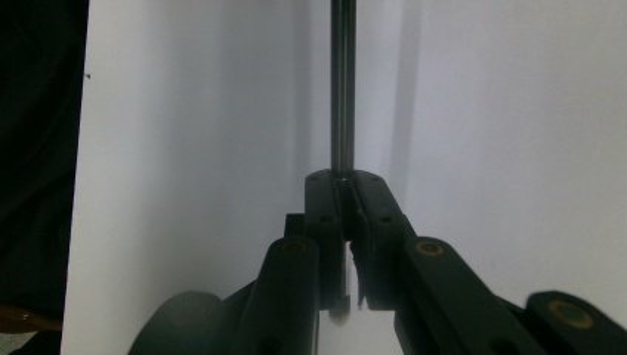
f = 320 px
the surface at 318,249 further than 2 inches from cam
A) Yes B) No
Answer: A)
the thin black pen at 340,89 further than 2 inches from cam
A) Yes B) No
Answer: A)
the surface at 547,40 further than 11 inches from cam
A) Yes B) No
Answer: B)
the surface at 521,59 further than 14 inches from cam
A) Yes B) No
Answer: B)
the surface at 65,265 further than 4 inches from cam
A) No B) Yes
Answer: B)
the surface at 354,311 further than 11 inches from cam
A) Yes B) No
Answer: B)
Is the surface at 311,213 nearer to the point the photo was taken from than the surface at 108,213?
A) Yes B) No
Answer: A)
What is the direct line distance between the surface at 521,59 and the surface at 318,249?
A) 5.4 inches B) 10.8 inches
Answer: A)
